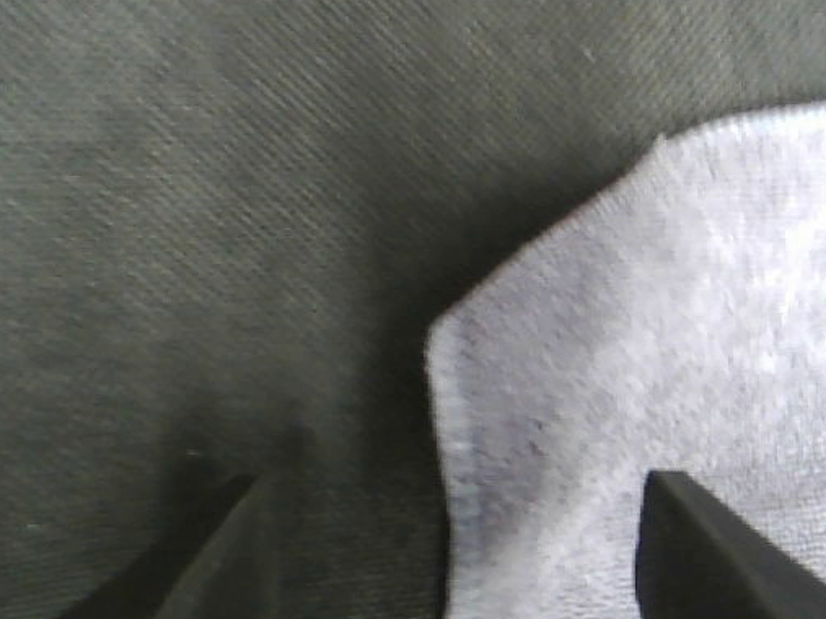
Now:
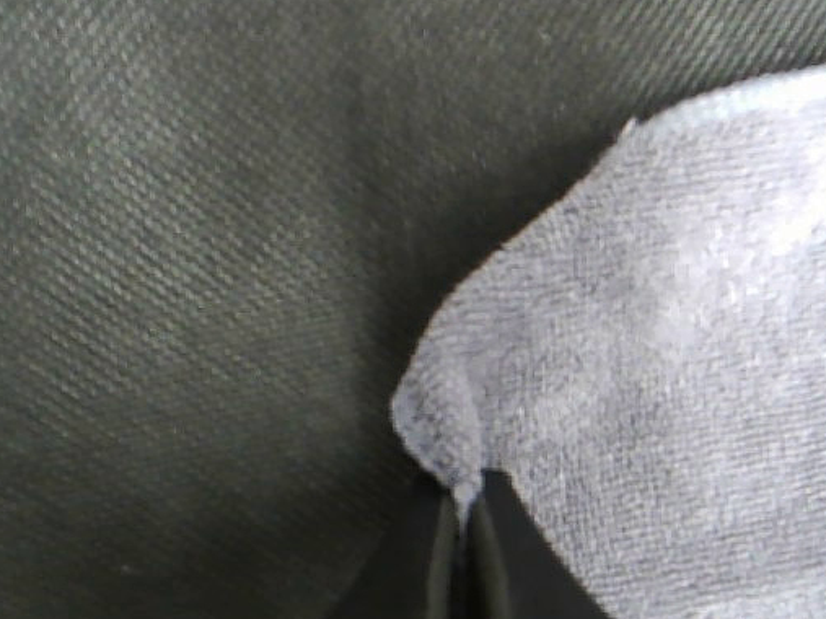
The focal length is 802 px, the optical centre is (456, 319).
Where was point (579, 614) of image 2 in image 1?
on the gripper
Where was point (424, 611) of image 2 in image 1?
on the gripper
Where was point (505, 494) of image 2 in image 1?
on the gripper
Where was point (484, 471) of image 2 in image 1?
moved
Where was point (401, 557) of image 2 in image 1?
on the gripper
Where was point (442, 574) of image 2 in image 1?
on the gripper
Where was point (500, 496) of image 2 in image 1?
on the gripper
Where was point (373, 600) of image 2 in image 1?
on the gripper
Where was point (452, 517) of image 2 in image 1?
on the gripper
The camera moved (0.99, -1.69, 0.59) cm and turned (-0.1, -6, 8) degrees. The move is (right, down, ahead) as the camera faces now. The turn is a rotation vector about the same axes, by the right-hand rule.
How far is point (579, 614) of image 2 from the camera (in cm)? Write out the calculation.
Match in image 1: it moves with the camera, so can't triangulate
Depth ≈ 8.0 cm
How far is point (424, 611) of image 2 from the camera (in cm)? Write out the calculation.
Match in image 1: it moves with the camera, so can't triangulate
Depth ≈ 8.0 cm
